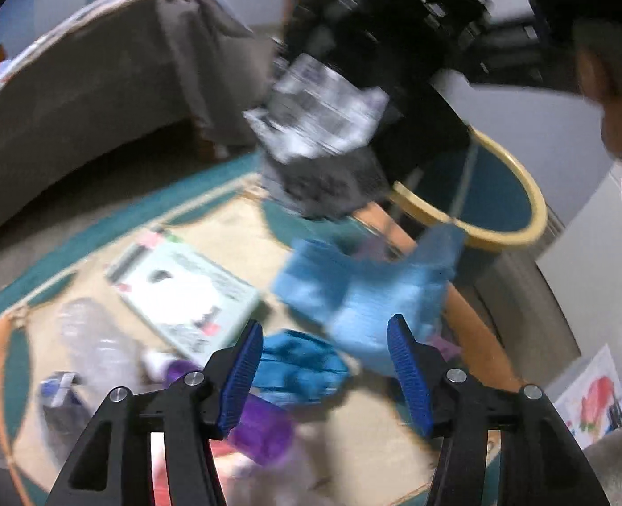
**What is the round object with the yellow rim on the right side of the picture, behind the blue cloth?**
It is a dark blue bin with a yellow rim.

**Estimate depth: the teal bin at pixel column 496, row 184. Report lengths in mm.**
approximately 346 mm

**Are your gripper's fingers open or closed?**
They are open, with a gap between the two blue pads.

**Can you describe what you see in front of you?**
I see my two black gripper fingers with blue pads above a patterned rug scattered with a box, plastic items and crumpled blue cloth-like items, with a yellow-rimmed bin behind and a black arm holding something at the top.

